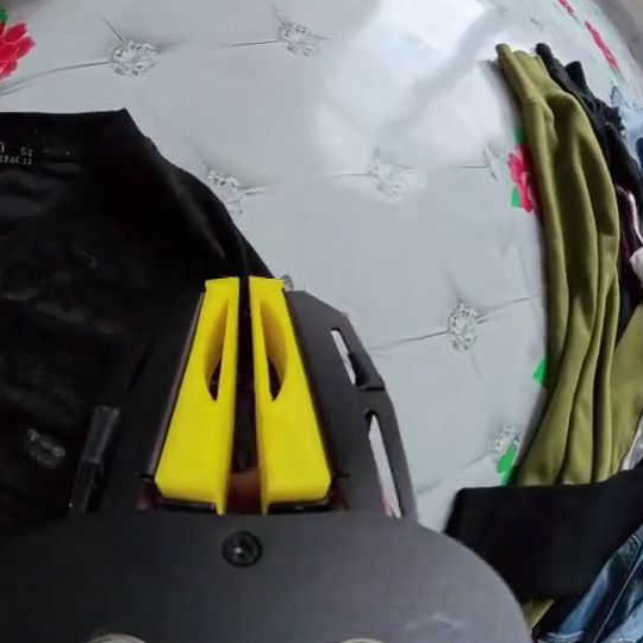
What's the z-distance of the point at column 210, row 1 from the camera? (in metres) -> 0.158 metres
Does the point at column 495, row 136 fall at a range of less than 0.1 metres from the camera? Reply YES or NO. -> NO
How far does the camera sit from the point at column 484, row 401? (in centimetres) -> 23.4 centimetres
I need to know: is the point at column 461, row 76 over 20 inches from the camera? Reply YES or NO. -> NO
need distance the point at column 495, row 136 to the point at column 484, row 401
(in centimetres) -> 20.9 centimetres
